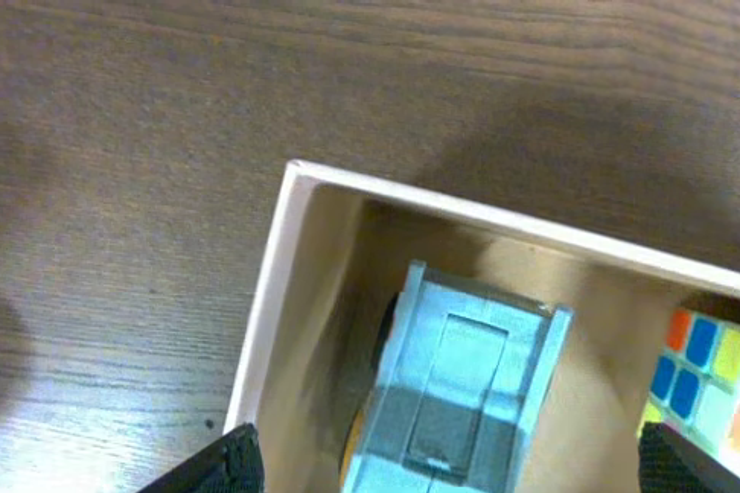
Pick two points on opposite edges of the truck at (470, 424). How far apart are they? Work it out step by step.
Actual size ≈ 4.5 cm
Edge pixels: (371, 394), (528, 443)
Size in pixels = √((528 - 371)² + (443 - 394)²) = 164 px
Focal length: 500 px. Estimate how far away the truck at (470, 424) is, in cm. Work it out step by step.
Distance from the camera = focal length × actual size / size in pixels = 500 × 4.5 / 164 = 13.7 cm
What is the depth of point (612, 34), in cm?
19.3
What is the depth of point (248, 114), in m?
0.205
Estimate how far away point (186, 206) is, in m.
0.210
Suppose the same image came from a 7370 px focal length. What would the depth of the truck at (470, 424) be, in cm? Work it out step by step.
Distance from the camera = focal length × actual size / size in pixels = 7370 × 4.5 / 164 = 202.2 cm
